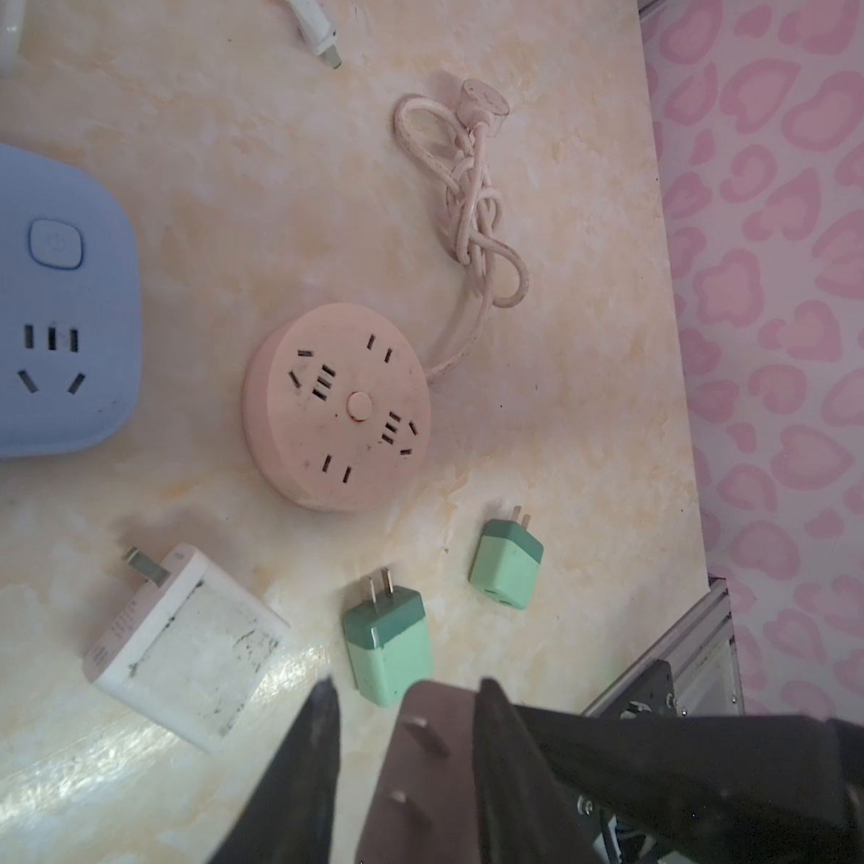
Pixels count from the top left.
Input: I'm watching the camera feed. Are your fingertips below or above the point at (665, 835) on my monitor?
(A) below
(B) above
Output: B
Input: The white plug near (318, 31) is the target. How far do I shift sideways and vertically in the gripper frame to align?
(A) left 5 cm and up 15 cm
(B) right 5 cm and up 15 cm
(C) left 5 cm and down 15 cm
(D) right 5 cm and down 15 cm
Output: A
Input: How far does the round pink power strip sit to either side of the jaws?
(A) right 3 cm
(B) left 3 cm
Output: B
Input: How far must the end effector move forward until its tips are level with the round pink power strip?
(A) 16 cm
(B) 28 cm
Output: A
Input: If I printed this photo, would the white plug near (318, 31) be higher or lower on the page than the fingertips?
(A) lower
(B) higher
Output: B
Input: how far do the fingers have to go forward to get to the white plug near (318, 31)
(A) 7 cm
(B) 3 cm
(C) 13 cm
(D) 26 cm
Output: D
